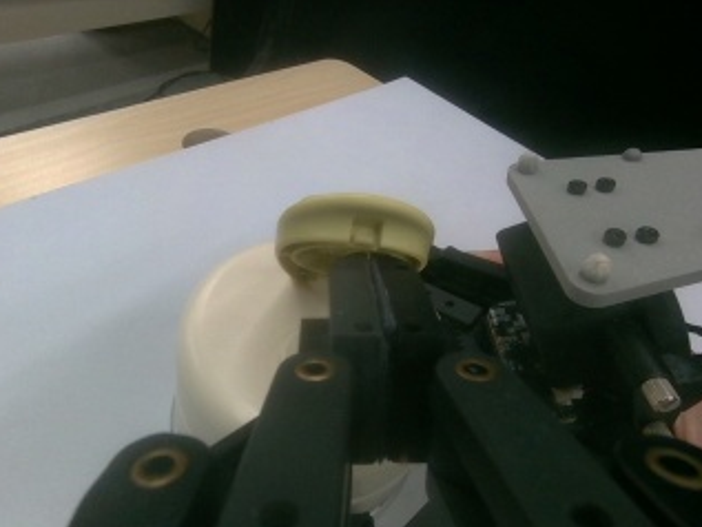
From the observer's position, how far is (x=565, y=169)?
0.435ft

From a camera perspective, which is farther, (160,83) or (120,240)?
(160,83)

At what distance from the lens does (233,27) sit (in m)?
1.498

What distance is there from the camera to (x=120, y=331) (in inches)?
9.67

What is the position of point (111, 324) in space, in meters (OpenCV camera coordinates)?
(-0.127, 0.032, 0.247)

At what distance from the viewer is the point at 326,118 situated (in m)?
0.445

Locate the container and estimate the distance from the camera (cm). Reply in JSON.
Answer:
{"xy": [240, 319], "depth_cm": 11.4}

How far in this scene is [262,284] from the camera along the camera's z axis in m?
0.126

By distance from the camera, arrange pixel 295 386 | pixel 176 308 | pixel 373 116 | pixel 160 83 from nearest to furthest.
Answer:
pixel 295 386, pixel 176 308, pixel 373 116, pixel 160 83

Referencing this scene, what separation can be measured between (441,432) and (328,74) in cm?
54.0

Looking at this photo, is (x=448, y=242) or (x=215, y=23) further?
(x=215, y=23)

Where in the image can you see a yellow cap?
(355, 224)

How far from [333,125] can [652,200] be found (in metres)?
0.351

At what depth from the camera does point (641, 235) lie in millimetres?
108

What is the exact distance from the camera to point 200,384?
0.321 ft

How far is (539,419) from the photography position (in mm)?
63

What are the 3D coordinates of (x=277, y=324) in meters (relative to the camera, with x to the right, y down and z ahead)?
(-0.018, 0.014, 0.114)

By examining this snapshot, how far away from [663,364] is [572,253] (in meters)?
0.029

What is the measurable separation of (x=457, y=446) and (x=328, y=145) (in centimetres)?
37.2
